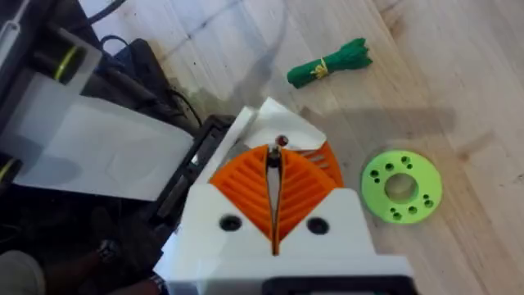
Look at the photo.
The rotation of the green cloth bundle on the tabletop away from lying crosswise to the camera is 18°.
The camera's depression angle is 74°.
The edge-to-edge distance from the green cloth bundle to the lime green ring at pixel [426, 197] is 104 mm.
